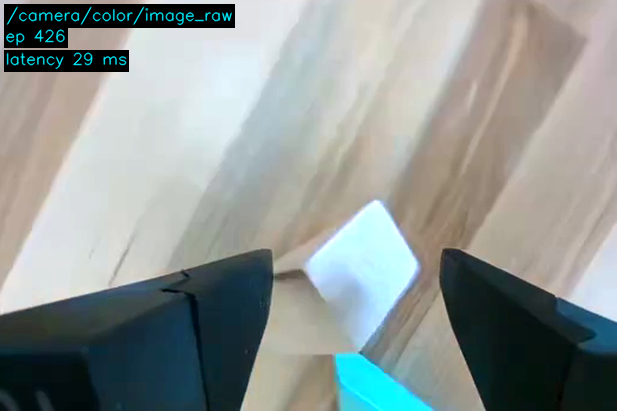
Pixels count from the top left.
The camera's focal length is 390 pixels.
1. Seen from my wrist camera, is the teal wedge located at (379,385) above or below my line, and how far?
Down 4.3 cm.
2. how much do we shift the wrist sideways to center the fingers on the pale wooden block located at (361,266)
Right 0.2 cm.
